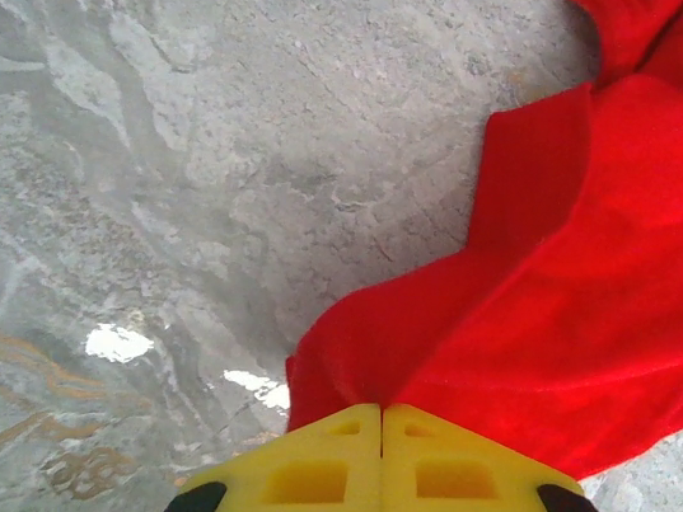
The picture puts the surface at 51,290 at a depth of 14.6 cm.
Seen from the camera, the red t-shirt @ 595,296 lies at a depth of 15.1 cm.
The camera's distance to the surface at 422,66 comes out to 14.9 cm.
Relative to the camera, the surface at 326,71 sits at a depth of 14.6 cm.
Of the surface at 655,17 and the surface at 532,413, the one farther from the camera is the surface at 532,413.
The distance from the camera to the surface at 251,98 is 14.5 cm.
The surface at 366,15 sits 14.5 cm from the camera.
